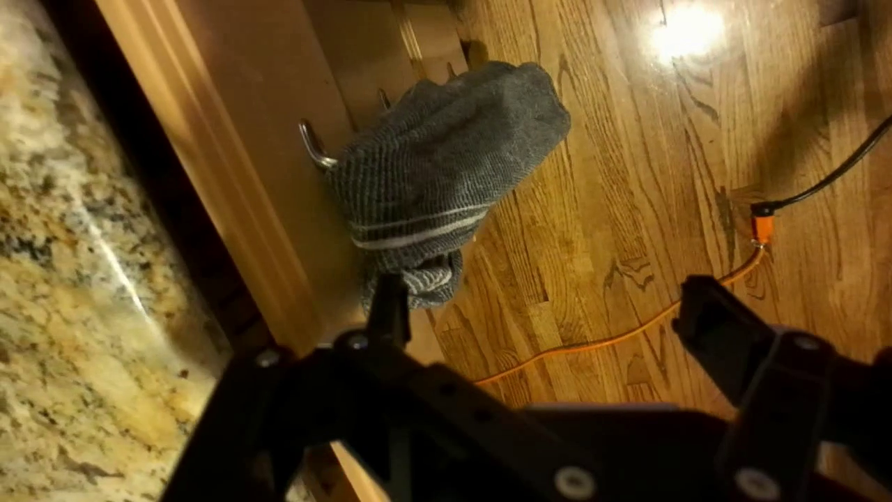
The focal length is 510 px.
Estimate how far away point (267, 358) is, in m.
0.106
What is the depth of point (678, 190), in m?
1.020
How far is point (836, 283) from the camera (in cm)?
102.2
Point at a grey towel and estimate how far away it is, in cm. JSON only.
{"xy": [469, 131], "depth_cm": 38.4}
